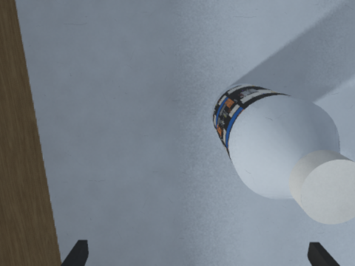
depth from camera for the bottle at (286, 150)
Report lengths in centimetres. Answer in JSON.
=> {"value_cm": 13.6}
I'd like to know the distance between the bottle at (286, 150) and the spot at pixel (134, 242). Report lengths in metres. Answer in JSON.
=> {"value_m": 0.258}
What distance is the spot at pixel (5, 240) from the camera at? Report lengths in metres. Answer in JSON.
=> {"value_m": 0.672}
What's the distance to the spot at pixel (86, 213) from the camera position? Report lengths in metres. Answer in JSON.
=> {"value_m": 0.325}
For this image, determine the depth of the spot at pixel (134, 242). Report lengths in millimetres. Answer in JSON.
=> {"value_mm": 334}
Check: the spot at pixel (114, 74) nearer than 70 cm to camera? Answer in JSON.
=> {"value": true}
